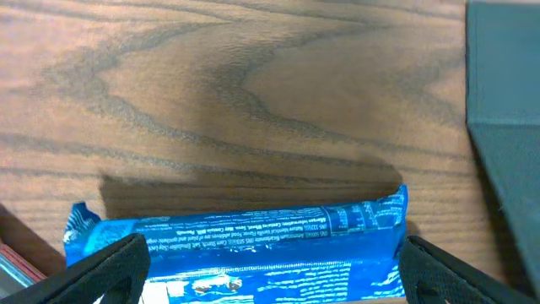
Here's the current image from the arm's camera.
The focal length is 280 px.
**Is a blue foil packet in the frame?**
Yes

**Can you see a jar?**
No

